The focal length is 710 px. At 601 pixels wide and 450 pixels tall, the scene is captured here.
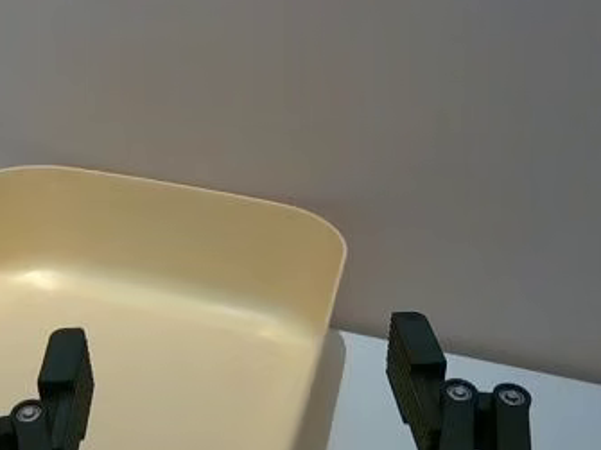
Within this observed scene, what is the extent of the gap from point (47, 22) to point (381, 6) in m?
0.197

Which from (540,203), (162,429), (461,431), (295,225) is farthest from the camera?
(295,225)

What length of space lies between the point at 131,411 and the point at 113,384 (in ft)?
0.077

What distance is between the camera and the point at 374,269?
1.455ft

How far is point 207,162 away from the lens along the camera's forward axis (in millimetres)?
432

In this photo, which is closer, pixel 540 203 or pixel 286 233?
pixel 540 203

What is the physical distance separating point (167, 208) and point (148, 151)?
39 millimetres

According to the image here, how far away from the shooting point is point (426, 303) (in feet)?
1.464

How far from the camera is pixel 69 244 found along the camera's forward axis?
46.7cm

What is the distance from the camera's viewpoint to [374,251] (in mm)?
437

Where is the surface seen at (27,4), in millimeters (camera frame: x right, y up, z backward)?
(-163, 133, -403)

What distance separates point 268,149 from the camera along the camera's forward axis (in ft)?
1.373

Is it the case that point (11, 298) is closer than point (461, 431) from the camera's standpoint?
No

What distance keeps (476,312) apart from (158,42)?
248mm

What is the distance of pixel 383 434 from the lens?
1.260 ft

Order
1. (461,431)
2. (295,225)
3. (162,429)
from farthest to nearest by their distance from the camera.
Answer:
1. (295,225)
2. (162,429)
3. (461,431)

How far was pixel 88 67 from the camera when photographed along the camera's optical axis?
0.416 m

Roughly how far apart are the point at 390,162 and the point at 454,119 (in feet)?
0.141

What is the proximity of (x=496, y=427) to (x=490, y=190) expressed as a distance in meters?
0.265

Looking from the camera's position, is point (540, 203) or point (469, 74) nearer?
point (469, 74)

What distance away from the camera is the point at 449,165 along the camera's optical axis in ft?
1.314

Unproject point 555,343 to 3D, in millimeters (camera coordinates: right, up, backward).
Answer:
(150, -70, -440)

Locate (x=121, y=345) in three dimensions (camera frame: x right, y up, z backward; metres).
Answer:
(-0.109, -0.073, -0.422)
